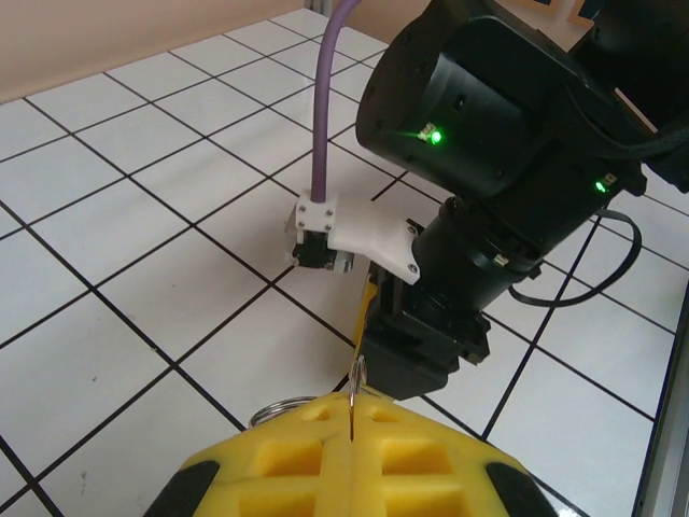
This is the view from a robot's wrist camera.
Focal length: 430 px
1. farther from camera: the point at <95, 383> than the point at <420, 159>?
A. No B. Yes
B
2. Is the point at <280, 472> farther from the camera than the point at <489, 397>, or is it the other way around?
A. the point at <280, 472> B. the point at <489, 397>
B
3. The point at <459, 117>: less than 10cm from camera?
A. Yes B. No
B
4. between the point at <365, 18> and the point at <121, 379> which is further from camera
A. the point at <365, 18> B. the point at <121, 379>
A
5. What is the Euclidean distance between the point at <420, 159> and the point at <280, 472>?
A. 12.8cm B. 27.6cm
A
